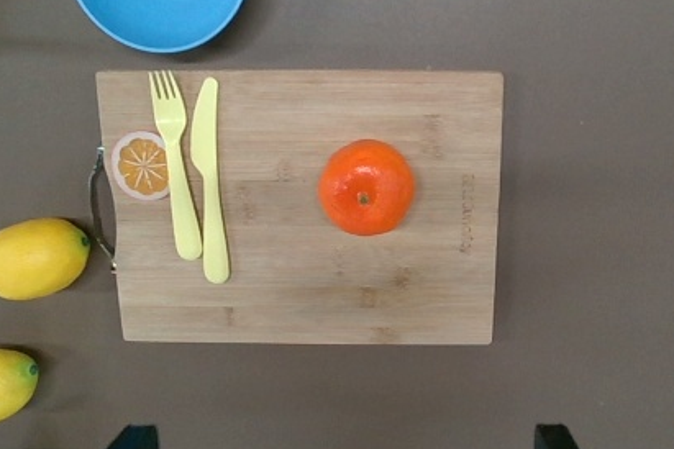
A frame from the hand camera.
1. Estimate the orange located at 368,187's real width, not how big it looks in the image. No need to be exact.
Close to 7 centimeters.
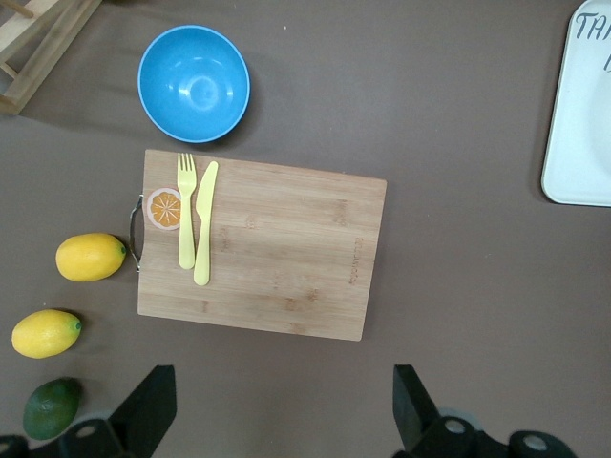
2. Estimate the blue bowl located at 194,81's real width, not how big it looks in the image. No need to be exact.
Close to 13 centimeters.
